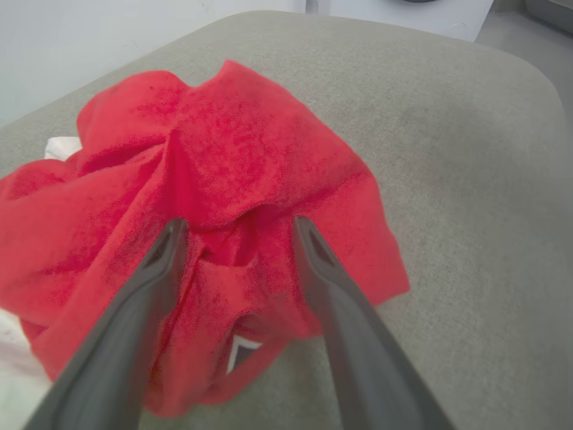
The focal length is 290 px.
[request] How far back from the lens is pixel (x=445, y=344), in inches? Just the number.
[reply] 6.0
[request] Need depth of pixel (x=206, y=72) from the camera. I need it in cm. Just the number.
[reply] 31.1
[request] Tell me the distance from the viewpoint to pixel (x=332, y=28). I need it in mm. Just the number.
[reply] 411
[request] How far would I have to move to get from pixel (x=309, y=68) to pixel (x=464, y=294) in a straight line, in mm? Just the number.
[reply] 271
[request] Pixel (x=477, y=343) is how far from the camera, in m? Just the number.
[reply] 0.154
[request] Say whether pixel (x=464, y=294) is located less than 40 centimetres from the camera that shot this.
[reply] yes
